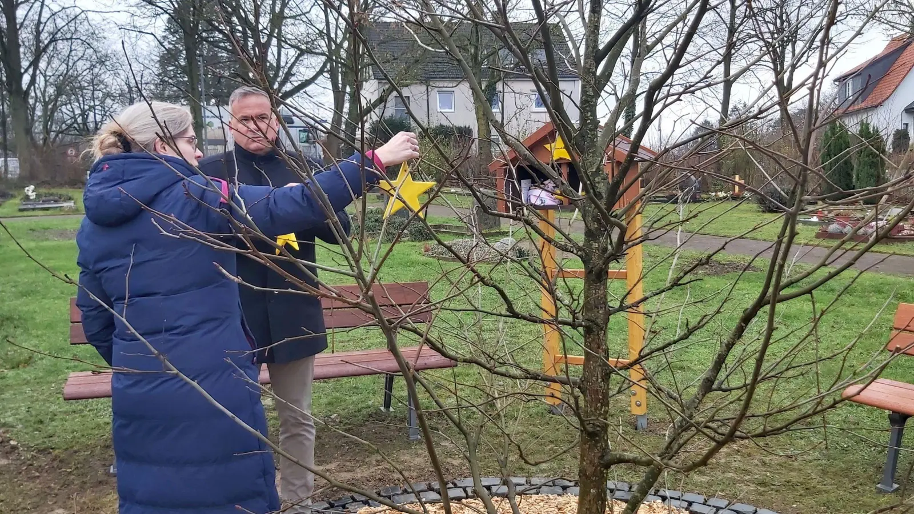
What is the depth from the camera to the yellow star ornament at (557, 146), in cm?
303.3
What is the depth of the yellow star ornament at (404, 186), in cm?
166.2
